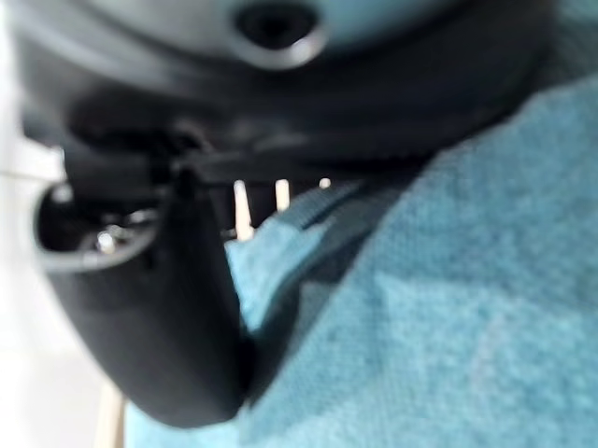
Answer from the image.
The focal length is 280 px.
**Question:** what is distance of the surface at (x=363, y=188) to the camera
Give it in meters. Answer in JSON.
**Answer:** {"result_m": 0.072}

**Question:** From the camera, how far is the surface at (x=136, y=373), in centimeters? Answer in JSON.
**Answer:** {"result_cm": 6.1}

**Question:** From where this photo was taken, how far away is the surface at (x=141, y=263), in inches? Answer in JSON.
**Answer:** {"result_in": 2.0}

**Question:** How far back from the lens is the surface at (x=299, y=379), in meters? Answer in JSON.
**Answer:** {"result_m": 0.065}

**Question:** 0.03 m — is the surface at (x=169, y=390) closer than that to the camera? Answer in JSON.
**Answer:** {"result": false}

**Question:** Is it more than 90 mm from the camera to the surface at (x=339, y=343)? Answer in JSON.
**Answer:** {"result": false}

